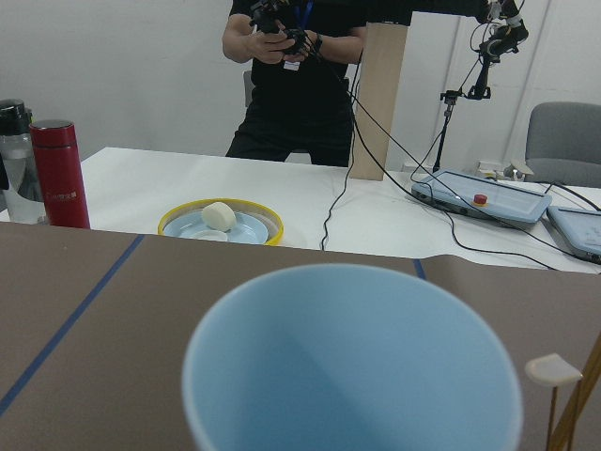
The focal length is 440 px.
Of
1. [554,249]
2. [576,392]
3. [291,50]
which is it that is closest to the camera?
[576,392]

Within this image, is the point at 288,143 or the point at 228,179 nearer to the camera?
the point at 228,179

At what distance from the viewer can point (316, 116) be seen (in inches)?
59.48

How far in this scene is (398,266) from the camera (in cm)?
60.4

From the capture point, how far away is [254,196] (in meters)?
1.049

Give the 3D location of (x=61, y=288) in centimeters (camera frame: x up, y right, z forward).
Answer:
(-7.3, -28.2, 51.3)

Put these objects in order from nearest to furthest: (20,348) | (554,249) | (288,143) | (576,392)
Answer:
(576,392) < (20,348) < (554,249) < (288,143)

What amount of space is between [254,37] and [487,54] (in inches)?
25.60

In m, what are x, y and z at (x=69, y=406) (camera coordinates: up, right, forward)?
(-0.152, -0.196, 0.368)

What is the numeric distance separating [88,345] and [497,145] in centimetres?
252.4

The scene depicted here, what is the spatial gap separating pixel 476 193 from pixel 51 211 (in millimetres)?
925

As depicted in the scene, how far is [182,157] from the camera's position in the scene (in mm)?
1269

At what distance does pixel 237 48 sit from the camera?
142.7cm

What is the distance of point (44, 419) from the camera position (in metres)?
0.356

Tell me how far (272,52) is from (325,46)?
7.24 inches

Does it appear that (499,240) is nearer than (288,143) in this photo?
Yes

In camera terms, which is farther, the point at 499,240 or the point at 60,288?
the point at 499,240

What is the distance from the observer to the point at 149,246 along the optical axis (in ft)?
2.003

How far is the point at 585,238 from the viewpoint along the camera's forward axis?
0.906 m

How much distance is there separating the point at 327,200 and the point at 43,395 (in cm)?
76.6

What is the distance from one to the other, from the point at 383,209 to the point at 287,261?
1.618ft

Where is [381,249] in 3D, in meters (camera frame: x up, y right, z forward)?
(-0.044, 0.161, 0.864)

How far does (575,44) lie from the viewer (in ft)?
7.301
